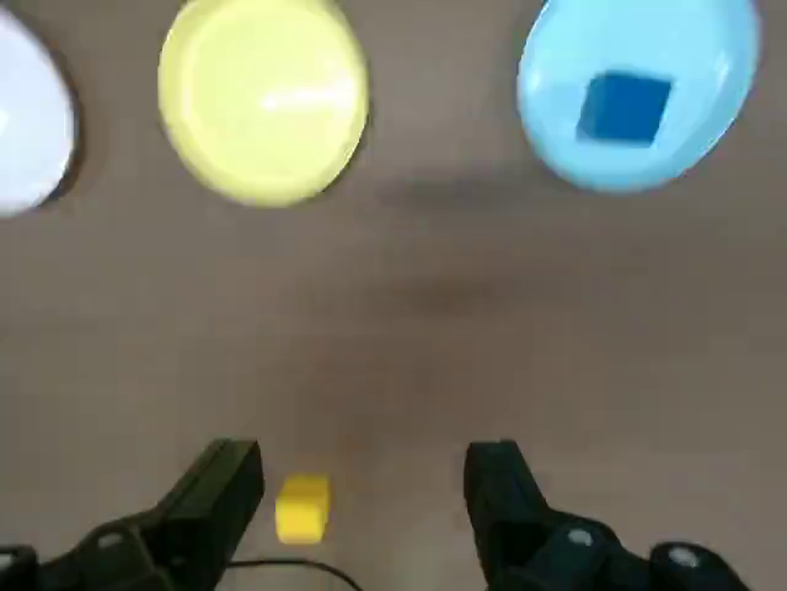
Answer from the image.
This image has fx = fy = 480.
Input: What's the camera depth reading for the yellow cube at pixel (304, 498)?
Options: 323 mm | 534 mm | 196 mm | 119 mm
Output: 534 mm
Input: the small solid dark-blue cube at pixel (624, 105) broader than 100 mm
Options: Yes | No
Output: No
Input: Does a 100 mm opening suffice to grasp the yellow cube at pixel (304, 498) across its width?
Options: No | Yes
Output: Yes
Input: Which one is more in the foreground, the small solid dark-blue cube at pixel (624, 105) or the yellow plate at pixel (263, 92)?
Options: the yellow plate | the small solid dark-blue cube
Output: the small solid dark-blue cube
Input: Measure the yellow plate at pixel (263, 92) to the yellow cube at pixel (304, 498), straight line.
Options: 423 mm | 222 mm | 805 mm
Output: 423 mm
